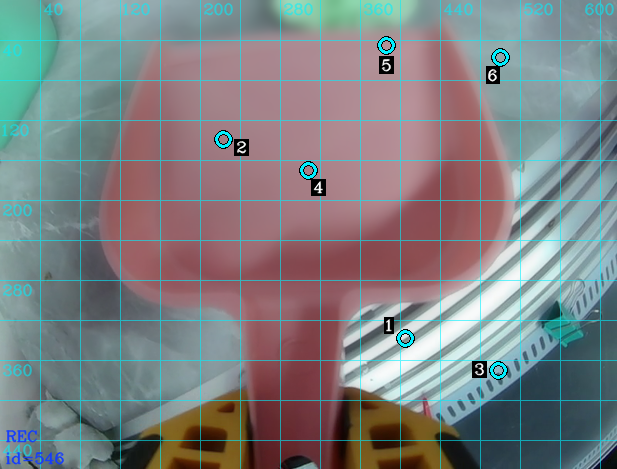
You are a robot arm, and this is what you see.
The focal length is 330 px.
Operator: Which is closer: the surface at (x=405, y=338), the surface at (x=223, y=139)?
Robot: The surface at (x=223, y=139)
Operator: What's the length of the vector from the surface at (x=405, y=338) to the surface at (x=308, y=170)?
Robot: 7.0 inches
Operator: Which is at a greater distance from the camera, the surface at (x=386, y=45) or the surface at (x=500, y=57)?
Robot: The surface at (x=500, y=57)
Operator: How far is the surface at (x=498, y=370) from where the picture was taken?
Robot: 9.2 inches
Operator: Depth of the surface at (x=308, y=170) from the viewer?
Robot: 4.7 inches
